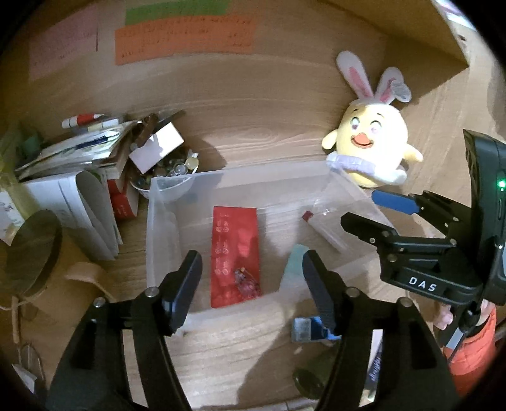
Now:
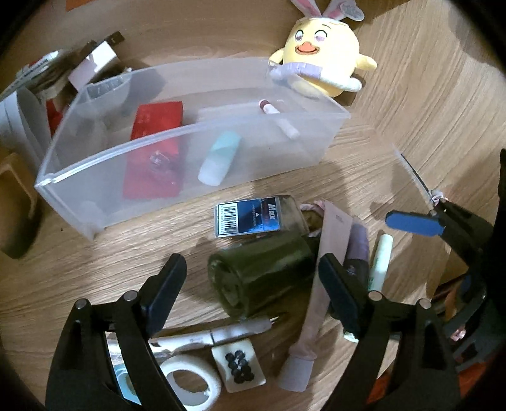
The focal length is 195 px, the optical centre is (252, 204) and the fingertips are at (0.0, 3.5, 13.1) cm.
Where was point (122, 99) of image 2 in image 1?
[188, 187]
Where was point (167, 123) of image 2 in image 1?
[245, 235]
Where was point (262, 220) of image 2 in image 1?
[328, 333]
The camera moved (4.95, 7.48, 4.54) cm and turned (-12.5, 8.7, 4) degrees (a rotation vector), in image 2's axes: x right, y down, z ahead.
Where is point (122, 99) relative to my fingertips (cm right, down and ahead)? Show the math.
Same point in image 1: (188, 187)
Lens distortion: too large to triangulate
Estimated depth: about 17.2 cm
Right of the camera: about -16.0 cm
Down from the camera: about -12.8 cm
Offset = (right, down, depth) - fingertips = (-16.0, -12.8, 17.2) - (0.0, 3.5, 13.1) = (-16.0, -16.3, 4.1) cm
Would the fingertips close on that exact spot? no
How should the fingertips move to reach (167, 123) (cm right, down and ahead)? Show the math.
Same point in image 1: (245, 235)
Lens distortion: too large to triangulate
Estimated depth: about 18.0 cm
Right of the camera: about -9.0 cm
Down from the camera: about -8.6 cm
Offset = (right, down, depth) - fingertips = (-9.0, -8.6, 18.0) - (0.0, 3.5, 13.1) = (-9.0, -12.1, 4.9) cm
Would the fingertips close on that exact spot? no
